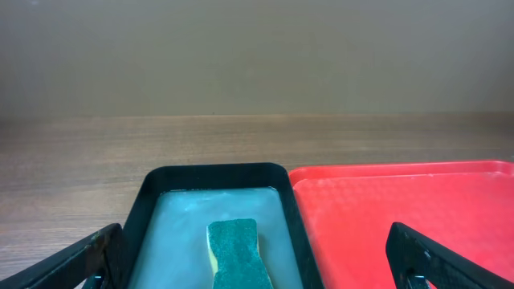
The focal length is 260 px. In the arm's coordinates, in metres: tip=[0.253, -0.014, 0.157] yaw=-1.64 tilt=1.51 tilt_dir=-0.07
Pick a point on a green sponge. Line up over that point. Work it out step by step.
Green sponge: at (239, 272)
Going straight down, the gripper lands: below the image
Error right in the image ≈ -0.013 m
Error up in the image ≈ 0.082 m
Image right, in the arm's axes = (cos(yaw), sin(yaw)) = (cos(-1.64), sin(-1.64)) = (-0.069, -0.998)
Image up, in the arm's axes = (-sin(yaw), cos(yaw)) = (0.998, -0.069)
Move = error right · image right + error up · image up = -0.013 · (-0.069, -0.998) + 0.082 · (0.998, -0.069) = (0.083, 0.007) m
New position = tip + move = (0.253, -0.014) + (0.083, 0.007) = (0.336, -0.007) m
Length of the move = √(0.083² + 0.007²) = 0.083 m
Lined up already (within 0.02 m)? 0.083 ≥ 0.02, so no
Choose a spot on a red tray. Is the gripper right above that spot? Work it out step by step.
Red tray: at (448, 197)
Going straight down, the gripper lands: below the image
Error right in the image ≈ 0.278 m
Error up in the image ≈ 0.222 m
Image right, in the arm's axes = (cos(yaw), sin(yaw)) = (cos(-1.64), sin(-1.64)) = (-0.069, -0.998)
Image up, in the arm's axes = (-sin(yaw), cos(yaw)) = (0.998, -0.069)
Move = error right · image right + error up · image up = 0.278 · (-0.069, -0.998) + 0.222 · (0.998, -0.069) = (0.202, -0.293) m
New position = tip + move = (0.253, -0.014) + (0.202, -0.293) = (0.455, -0.307) m
Length of the move = √(0.202² + (-0.293)²) = 0.356 m
Lined up (within 0.02 m)? 0.356 ≥ 0.02, so no
